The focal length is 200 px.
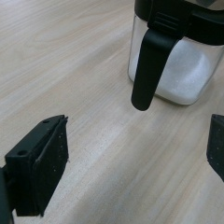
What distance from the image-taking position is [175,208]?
13.1 centimetres

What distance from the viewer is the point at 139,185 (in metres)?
0.140

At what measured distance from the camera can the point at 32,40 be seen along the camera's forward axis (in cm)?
23.4

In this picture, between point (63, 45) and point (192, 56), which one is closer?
point (192, 56)

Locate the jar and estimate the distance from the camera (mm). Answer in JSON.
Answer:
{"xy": [178, 51], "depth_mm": 145}

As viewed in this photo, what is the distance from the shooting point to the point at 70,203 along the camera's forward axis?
0.433ft

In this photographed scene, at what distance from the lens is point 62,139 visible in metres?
0.092

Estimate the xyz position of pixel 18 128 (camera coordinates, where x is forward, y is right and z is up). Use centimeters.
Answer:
(16.4, -7.3, -1.3)

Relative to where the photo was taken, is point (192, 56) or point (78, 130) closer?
point (192, 56)

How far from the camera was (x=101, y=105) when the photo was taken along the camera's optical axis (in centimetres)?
18.2

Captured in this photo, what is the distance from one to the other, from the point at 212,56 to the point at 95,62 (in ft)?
0.383

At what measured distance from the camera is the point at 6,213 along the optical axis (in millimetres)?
50

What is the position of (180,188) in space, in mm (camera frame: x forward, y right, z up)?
(140, 48, -53)

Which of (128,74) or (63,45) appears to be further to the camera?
(63,45)

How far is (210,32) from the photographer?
0.402 feet

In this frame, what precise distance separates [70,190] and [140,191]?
4.7 cm

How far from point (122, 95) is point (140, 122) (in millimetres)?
33

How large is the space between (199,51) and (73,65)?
124 millimetres
